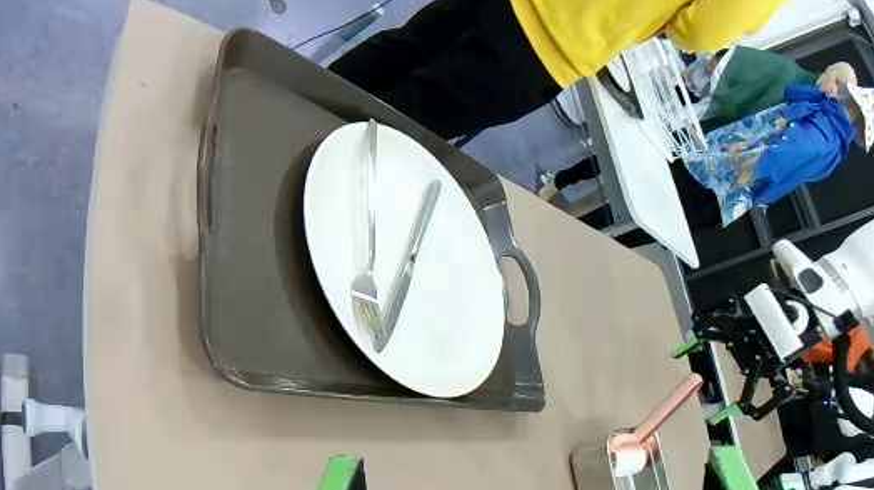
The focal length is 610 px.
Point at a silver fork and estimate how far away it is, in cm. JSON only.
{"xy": [364, 289], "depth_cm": 46.2}
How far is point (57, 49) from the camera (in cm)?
103.6
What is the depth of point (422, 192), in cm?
57.3
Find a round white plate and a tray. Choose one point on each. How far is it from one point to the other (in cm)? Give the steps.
Round white plate: at (446, 344), depth ≈ 53.1 cm
Tray: at (274, 339), depth ≈ 38.5 cm
Offset in the image plane ≈ 10.0 cm
Depth offset = 53.1 - 38.5 = 14.6 cm
Total distance = √(offset in the image plane² + depth offset²) = √(10.0² + 14.6²) = 17.7 cm
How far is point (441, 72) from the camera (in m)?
1.135
